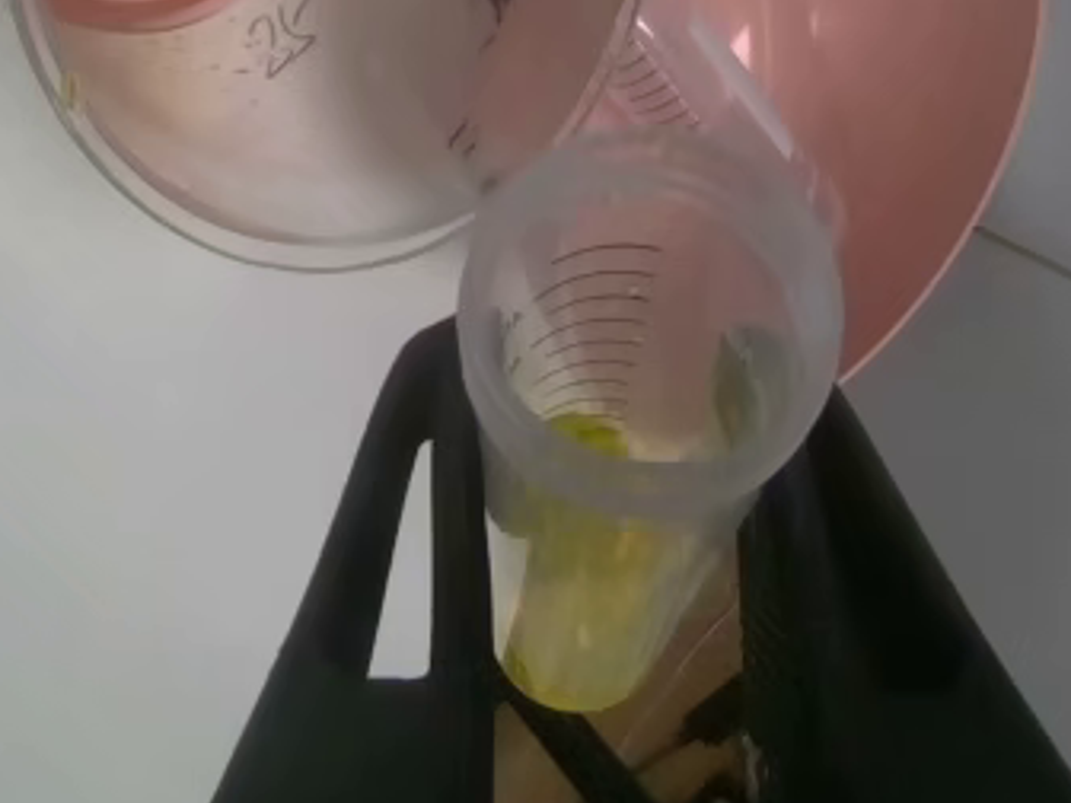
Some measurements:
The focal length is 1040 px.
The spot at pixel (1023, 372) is 3.8 cm above the table.
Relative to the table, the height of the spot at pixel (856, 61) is 3.5 cm.
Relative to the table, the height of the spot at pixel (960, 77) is 5.9 cm.
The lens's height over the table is 21.7 cm.
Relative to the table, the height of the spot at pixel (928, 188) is 6.2 cm.
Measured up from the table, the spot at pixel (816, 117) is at 3.0 cm.
